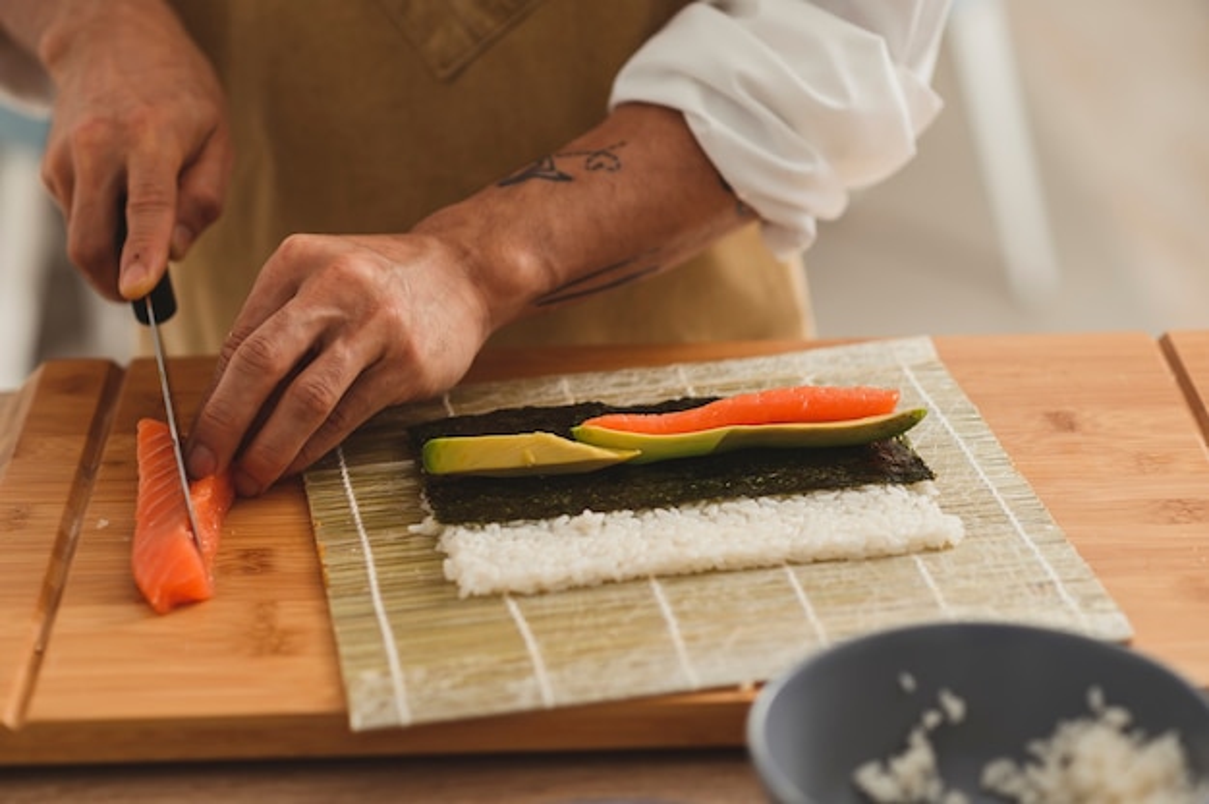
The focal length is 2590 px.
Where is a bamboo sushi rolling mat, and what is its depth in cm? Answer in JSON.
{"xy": [671, 611], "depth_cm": 84.8}
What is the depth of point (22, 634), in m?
0.85
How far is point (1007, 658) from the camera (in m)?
0.75
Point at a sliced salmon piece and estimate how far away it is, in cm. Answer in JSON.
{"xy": [761, 408], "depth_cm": 95.6}
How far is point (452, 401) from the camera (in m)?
1.02
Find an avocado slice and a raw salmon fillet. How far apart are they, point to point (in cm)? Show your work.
Avocado slice: pixel (754, 435), depth ≈ 93.7 cm
Raw salmon fillet: pixel (170, 524), depth ≈ 89.7 cm
Difference in the image plane ≈ 20.7 cm
Depth difference = 93.7 - 89.7 = 4.0 cm
Total distance = √(difference in the image plane² + depth difference²) = √(20.7² + 4.0²) = 21.1 cm
